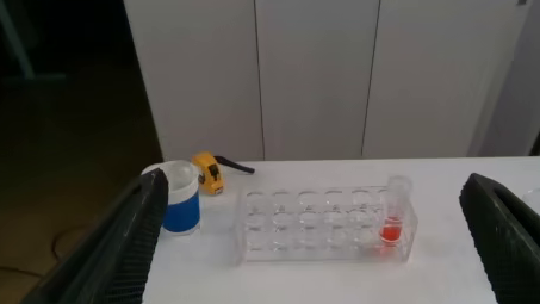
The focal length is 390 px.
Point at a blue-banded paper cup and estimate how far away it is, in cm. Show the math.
Location: (182, 211)
Edge pixels: (166, 162), (193, 231)
Size in pixels = √((193 - 166)² + (231 - 162)²) = 74 px
Physical size ≈ 10.9 cm
Depth = focal length · physical size / size in pixels = 390 · 10.9 / 74 = 57.4 cm
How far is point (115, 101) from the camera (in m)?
2.637
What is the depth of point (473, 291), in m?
0.480
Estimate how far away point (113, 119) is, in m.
2.451
